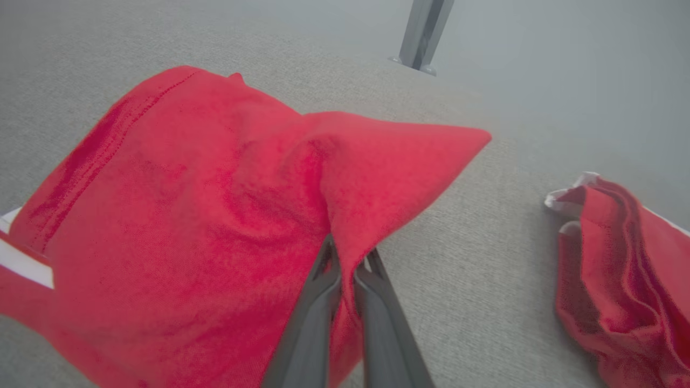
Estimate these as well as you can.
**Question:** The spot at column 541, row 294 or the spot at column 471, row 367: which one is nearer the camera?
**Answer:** The spot at column 471, row 367.

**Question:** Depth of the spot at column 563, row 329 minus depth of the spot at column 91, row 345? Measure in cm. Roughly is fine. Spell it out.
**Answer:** Three centimetres.

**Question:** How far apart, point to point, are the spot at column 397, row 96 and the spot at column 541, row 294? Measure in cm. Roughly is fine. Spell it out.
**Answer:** Twenty-one centimetres.

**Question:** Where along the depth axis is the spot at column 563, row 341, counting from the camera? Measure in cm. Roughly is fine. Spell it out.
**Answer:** Fifteen centimetres.

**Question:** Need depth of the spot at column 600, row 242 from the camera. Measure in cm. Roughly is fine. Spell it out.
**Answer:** Fifteen centimetres.

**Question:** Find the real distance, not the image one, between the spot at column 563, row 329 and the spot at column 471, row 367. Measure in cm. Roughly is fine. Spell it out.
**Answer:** Seven centimetres.

